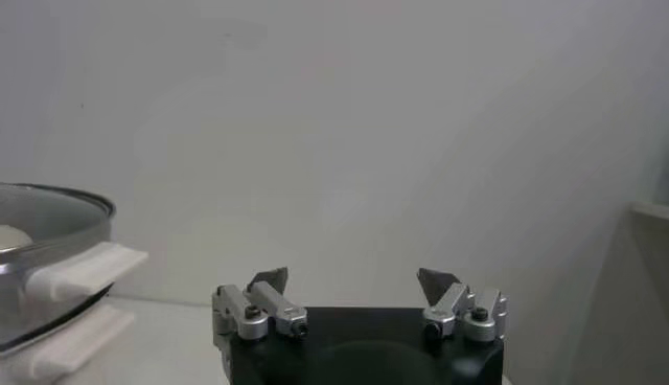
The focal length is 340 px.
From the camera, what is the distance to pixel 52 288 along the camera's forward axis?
24.1 cm

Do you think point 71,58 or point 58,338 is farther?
point 71,58

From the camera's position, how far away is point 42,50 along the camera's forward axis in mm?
544

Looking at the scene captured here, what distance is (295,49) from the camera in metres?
0.54

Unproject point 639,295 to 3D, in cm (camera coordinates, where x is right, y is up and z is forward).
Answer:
(52.6, -17.7, 59.3)

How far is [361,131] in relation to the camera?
55.7 cm

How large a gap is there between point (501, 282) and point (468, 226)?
4.73 inches

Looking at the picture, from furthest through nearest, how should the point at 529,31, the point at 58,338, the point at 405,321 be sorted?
the point at 529,31
the point at 58,338
the point at 405,321

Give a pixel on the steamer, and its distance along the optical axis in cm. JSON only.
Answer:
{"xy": [42, 274], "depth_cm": 24.4}

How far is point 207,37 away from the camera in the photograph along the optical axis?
0.55 m

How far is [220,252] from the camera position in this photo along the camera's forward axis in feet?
1.95

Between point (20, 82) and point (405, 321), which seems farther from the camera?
point (20, 82)

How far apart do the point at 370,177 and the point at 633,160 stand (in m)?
0.43

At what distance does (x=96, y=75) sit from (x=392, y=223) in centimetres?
54.3

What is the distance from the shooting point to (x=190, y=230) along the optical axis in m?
0.59

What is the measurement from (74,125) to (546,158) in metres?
0.78

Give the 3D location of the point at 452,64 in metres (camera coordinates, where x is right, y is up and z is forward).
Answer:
(0.178, 0.203, 0.534)

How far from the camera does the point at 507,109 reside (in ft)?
1.78
